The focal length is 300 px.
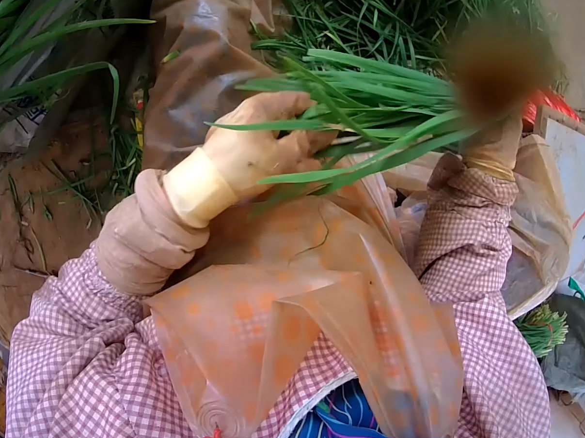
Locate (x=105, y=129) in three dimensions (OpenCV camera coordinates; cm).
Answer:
(-36.7, -17.4, 48.3)

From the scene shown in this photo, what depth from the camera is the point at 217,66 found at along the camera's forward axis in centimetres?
28.5

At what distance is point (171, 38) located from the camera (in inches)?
11.22

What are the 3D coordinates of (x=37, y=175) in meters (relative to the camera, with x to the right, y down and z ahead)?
(-0.574, -0.092, 0.483)

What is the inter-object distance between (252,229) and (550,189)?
435 millimetres

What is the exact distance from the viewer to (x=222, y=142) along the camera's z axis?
196mm

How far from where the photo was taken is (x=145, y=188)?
19.9 cm

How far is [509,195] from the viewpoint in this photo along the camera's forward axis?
258mm

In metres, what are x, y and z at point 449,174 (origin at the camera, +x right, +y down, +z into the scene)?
(0.189, -0.051, 0.317)

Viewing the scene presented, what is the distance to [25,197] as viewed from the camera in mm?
490

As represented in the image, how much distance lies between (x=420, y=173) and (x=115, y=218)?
1.415 ft

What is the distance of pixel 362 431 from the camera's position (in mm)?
126

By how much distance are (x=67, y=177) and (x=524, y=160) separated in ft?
2.851

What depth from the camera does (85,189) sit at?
1.706 ft

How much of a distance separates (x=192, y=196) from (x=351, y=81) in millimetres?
141

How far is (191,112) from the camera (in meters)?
0.293

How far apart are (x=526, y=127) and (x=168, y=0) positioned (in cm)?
58.8

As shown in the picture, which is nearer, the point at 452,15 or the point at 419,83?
the point at 419,83

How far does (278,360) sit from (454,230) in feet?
0.831
